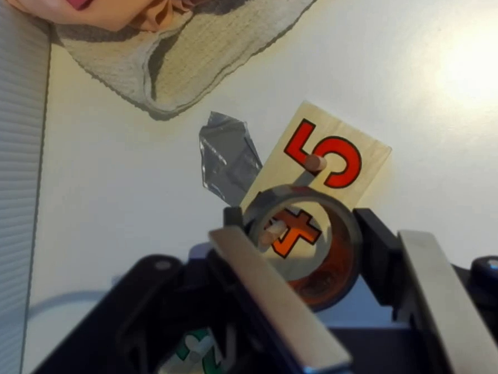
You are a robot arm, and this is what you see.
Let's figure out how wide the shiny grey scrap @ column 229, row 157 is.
about 4.3cm
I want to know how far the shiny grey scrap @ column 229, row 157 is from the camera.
about 24.8cm
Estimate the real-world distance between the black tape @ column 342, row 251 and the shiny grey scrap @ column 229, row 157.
about 10.4cm
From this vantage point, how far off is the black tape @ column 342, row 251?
about 16.4cm
